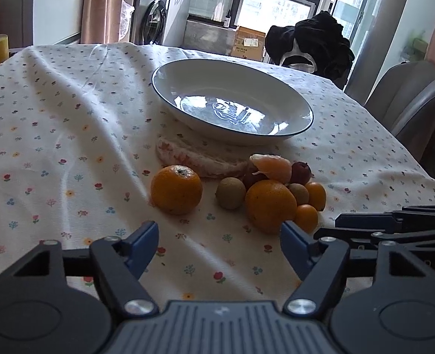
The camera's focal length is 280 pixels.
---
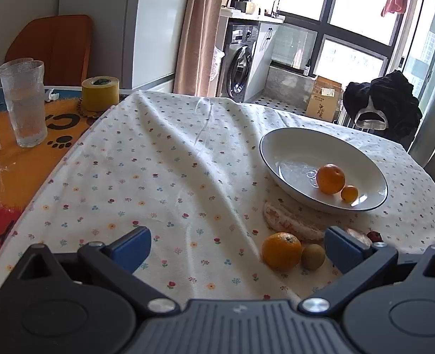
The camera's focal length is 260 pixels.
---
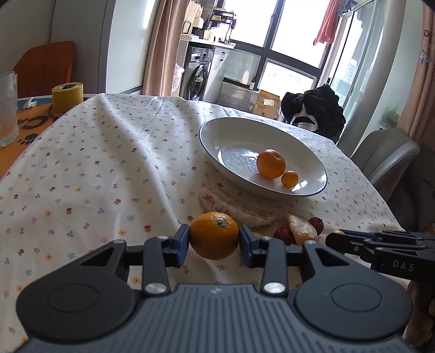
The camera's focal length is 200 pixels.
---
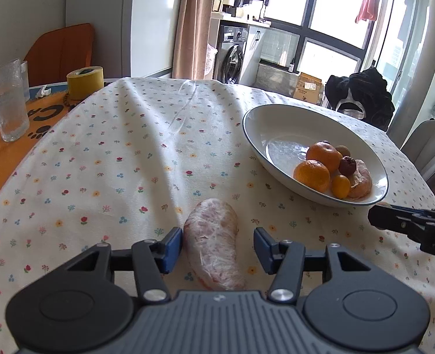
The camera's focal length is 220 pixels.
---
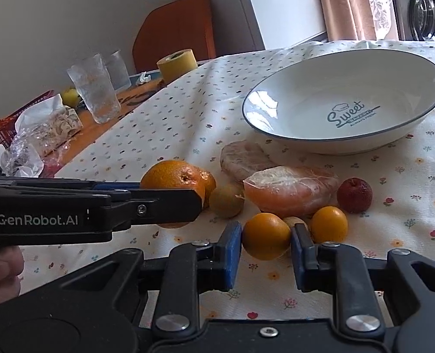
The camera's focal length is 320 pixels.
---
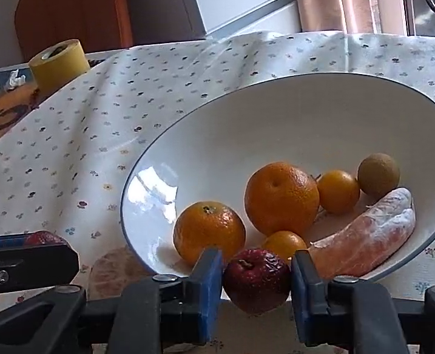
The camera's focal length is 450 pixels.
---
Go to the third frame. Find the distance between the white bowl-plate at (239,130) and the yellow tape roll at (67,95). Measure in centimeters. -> About 37.6 cm
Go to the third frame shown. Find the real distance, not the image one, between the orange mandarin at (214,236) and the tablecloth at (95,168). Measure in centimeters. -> About 18.7 cm
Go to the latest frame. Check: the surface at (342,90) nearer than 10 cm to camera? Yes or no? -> No
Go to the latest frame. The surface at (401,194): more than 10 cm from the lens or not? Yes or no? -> Yes
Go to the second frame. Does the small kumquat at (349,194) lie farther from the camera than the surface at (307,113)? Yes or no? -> No
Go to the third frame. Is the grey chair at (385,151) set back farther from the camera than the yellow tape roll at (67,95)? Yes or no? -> Yes
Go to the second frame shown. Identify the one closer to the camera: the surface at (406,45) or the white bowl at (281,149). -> The white bowl at (281,149)
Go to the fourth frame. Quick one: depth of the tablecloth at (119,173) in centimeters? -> About 21.0 cm
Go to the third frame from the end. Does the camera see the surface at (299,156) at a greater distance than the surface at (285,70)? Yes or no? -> No
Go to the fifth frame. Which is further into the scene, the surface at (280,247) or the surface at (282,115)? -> The surface at (282,115)
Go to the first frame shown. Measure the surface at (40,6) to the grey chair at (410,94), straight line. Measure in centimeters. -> About 151.9 cm
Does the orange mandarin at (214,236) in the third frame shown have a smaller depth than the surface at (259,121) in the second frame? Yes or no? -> Yes
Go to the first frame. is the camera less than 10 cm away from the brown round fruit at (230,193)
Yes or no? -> No
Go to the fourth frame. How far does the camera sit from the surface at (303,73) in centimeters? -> About 219.8 cm
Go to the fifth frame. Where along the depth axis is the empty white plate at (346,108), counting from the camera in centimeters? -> About 31.5 cm
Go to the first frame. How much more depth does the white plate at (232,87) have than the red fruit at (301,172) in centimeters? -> About 12.7 cm
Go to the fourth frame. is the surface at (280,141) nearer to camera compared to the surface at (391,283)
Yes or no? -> No
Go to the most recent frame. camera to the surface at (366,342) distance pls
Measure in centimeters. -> About 7.0 cm
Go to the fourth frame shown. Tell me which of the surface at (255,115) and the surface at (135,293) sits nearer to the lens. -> The surface at (135,293)
